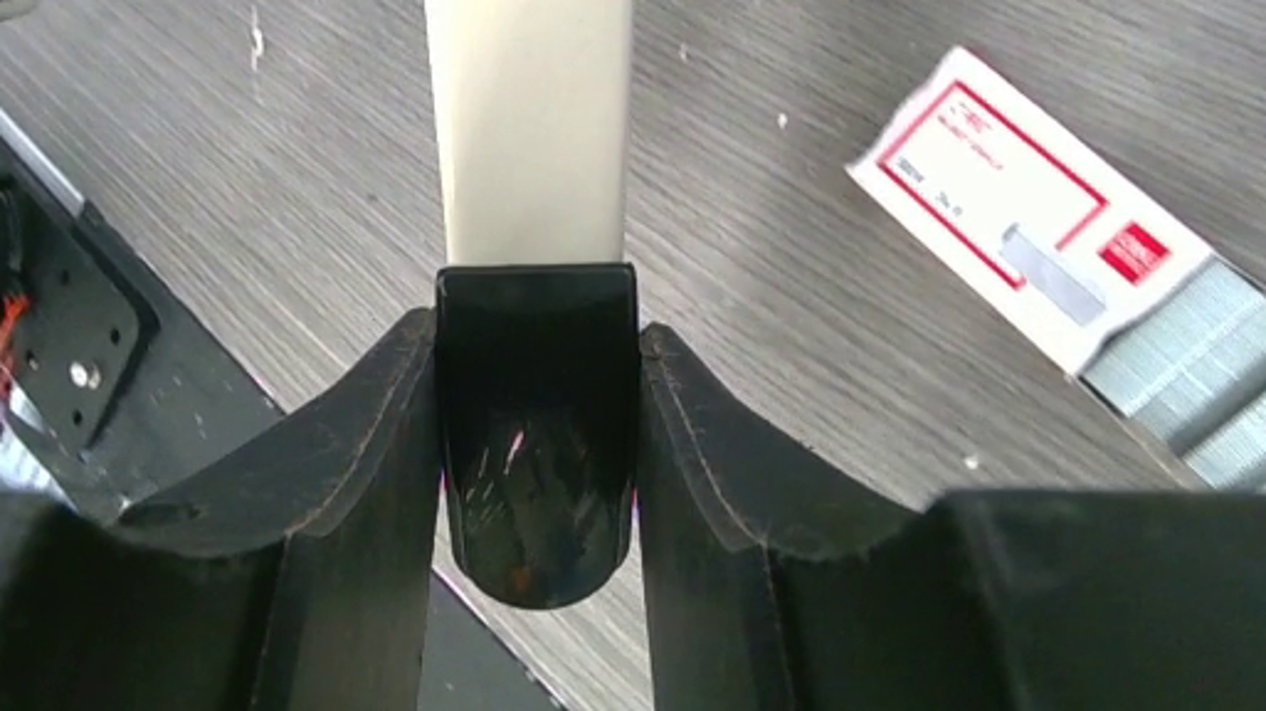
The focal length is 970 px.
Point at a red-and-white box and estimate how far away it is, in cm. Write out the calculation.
Location: (1037, 223)
Edge pixels: (908, 102), (1144, 315)
Size in the image = sqrt((1144 - 908)^2 + (315 - 102)^2) = 318 px
Real size ≈ 6.7 cm
Distance from the camera = focal length * real size / size in the image = 970 * 6.7 / 318 = 20.4 cm
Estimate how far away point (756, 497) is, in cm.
7.9
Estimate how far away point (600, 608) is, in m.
0.27
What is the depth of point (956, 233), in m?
0.22
